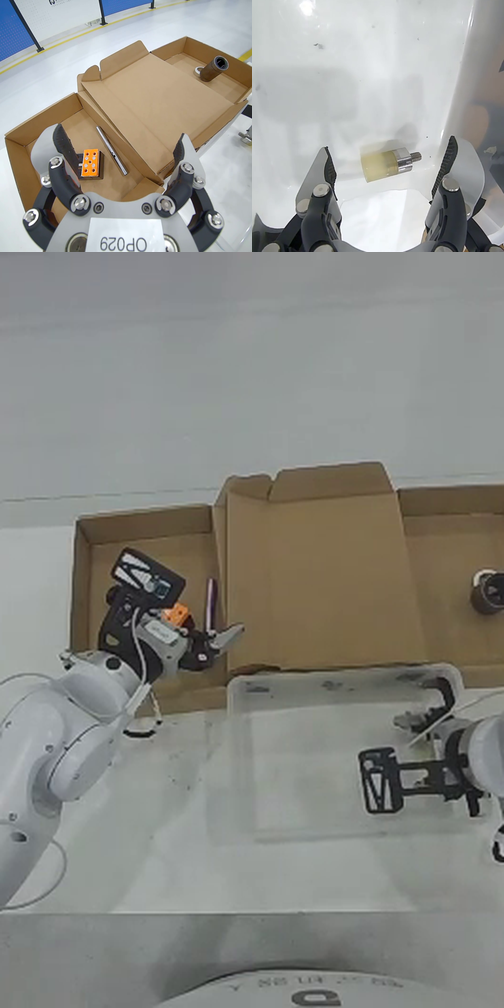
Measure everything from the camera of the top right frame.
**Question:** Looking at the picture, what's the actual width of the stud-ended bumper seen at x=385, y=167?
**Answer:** About 2.5 centimetres

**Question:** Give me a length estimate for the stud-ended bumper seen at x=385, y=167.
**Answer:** About 6.1 centimetres

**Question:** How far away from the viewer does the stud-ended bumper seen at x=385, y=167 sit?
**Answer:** About 15.6 centimetres

